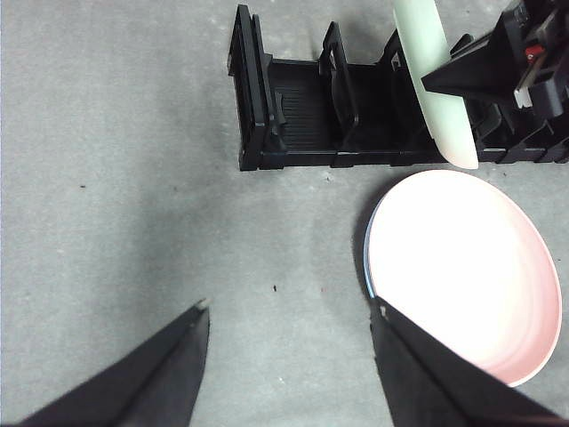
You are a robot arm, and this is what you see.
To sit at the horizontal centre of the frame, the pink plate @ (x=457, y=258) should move left.
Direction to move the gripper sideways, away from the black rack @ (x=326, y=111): left.
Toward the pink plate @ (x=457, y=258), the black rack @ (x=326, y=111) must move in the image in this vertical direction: down.
